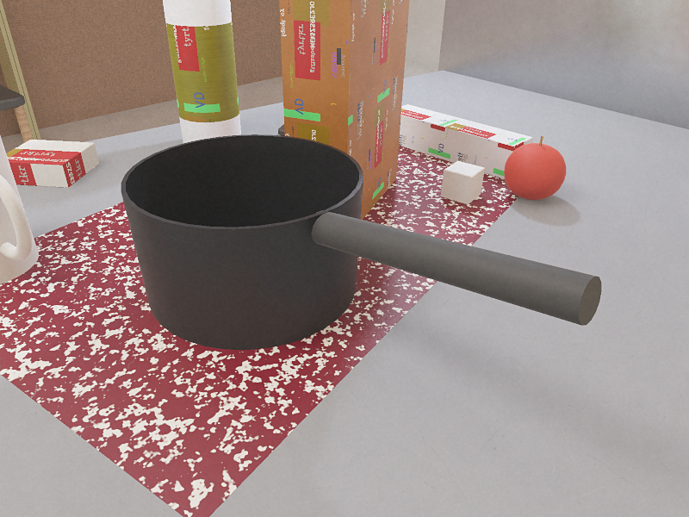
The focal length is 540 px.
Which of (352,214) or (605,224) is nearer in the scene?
(352,214)

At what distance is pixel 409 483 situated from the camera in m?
0.28

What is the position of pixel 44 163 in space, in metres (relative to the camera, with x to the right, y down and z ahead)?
(-0.321, -0.102, 0.575)

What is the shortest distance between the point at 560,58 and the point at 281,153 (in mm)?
669

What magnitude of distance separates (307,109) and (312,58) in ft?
0.14

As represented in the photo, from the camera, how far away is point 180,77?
2.100 ft

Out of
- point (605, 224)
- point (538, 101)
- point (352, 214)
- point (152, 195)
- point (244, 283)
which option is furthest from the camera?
point (538, 101)

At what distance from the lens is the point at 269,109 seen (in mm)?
850

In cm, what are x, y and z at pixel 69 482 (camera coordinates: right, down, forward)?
(-14.3, 11.6, 27.9)

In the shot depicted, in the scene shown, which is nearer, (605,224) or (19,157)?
(605,224)

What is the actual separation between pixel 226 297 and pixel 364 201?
0.22 meters

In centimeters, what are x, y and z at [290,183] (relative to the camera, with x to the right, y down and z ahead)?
(-4.8, -6.7, 47.5)

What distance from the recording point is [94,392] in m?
0.33

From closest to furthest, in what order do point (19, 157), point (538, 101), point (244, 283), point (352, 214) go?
point (244, 283)
point (352, 214)
point (19, 157)
point (538, 101)

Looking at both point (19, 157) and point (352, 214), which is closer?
point (352, 214)

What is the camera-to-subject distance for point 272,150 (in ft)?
1.52

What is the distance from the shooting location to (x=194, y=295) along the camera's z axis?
34.7cm

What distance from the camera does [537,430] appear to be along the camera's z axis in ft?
1.03

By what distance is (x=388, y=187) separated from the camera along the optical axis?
0.60 m

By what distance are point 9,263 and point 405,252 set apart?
333 millimetres

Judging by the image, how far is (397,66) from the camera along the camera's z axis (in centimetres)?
53.4

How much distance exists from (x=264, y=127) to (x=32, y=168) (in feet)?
1.01

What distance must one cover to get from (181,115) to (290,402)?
467 mm
